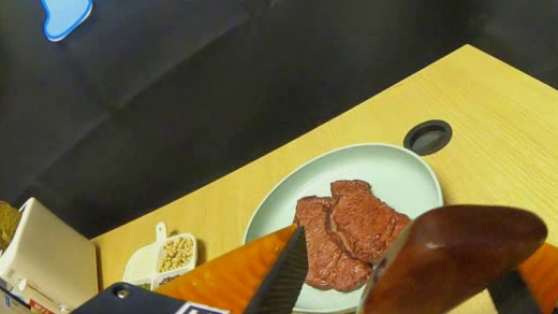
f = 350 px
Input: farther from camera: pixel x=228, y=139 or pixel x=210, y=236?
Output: Pixel x=228, y=139, by depth.
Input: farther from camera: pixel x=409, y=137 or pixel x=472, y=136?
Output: Pixel x=409, y=137, by depth.
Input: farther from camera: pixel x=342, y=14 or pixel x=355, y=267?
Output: Pixel x=342, y=14, by depth.
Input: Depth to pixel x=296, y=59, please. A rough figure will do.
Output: Maybe 0.52m.
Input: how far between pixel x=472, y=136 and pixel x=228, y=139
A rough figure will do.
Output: About 0.40m, straight-line.
